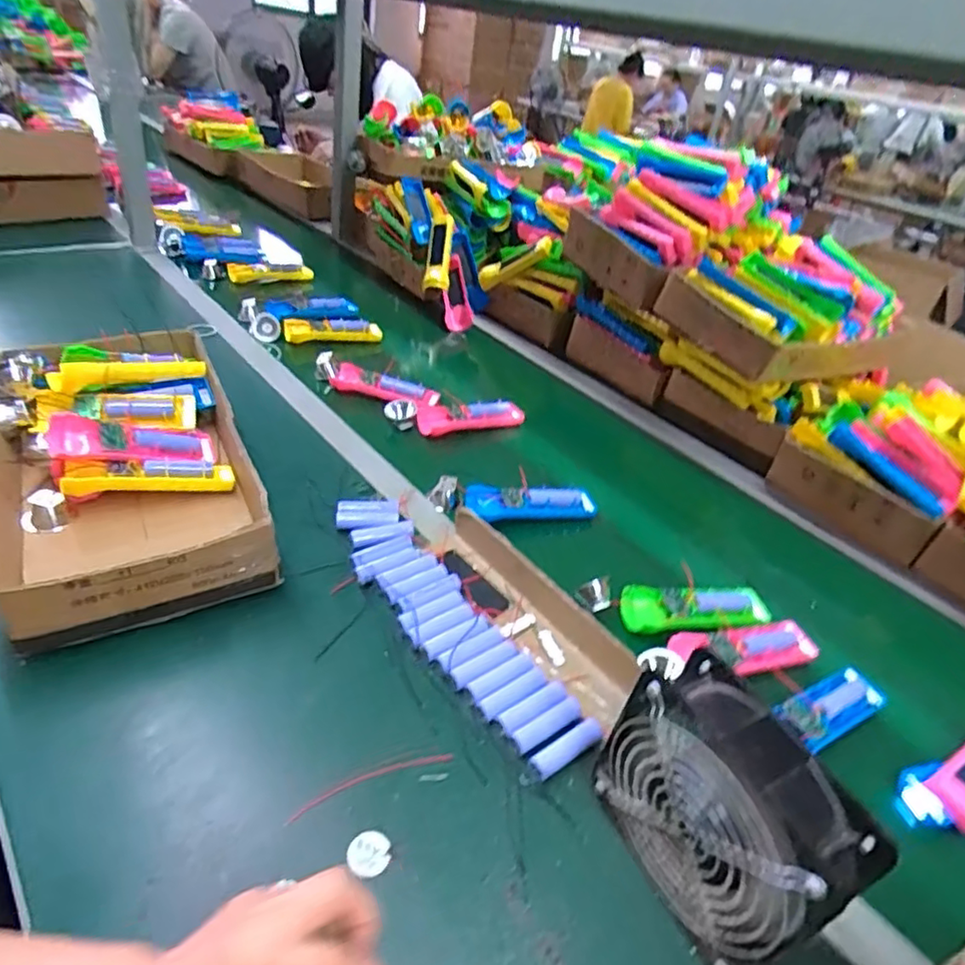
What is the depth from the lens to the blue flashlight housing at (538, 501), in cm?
74.9
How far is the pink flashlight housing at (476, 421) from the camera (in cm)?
90.4
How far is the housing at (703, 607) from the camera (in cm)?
64.3
